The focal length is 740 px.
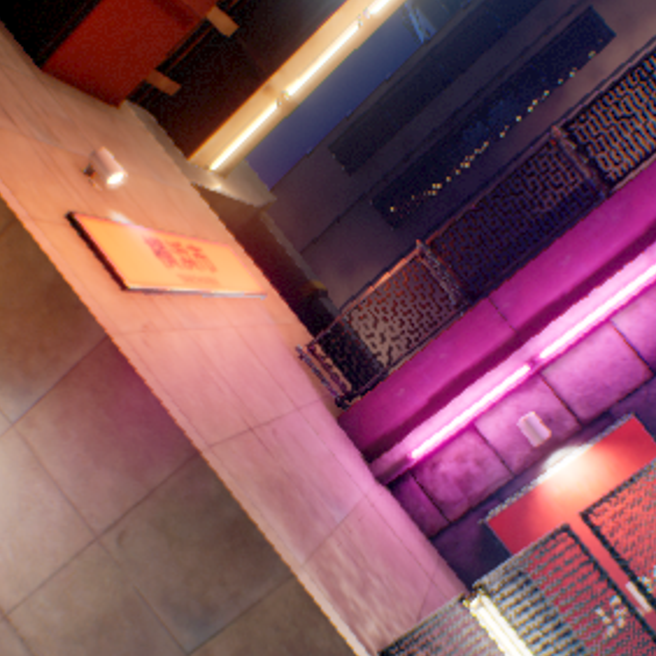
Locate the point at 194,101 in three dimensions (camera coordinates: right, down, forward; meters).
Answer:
(-2.86, -4.84, 16.93)

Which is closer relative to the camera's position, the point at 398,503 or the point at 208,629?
the point at 208,629

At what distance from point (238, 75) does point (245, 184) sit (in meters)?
4.06

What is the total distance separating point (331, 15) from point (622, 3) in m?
18.5

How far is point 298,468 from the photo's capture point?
897 cm

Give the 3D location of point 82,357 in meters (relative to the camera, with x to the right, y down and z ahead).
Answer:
(-2.46, 0.33, 7.65)

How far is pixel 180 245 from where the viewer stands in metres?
10.9

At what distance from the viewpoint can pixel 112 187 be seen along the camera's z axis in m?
10.2

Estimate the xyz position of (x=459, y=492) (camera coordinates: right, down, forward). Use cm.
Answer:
(198, 248, 1083)

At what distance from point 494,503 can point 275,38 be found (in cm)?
1092

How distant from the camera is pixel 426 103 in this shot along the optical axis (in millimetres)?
32575

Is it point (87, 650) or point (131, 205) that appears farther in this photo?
point (131, 205)

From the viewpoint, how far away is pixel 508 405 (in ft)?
34.9

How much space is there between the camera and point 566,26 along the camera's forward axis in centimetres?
3006

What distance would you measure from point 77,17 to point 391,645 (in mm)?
9792

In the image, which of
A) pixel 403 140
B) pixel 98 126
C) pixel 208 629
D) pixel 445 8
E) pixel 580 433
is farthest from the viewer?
pixel 445 8

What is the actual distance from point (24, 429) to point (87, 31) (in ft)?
21.6

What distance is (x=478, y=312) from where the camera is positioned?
35.4ft

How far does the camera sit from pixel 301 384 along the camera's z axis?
11265 millimetres

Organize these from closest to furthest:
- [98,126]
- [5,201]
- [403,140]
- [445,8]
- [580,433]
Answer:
[5,201]
[580,433]
[98,126]
[403,140]
[445,8]

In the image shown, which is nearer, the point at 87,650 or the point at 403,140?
the point at 87,650

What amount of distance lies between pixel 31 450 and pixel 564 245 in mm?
7338

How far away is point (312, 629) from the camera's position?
7063mm
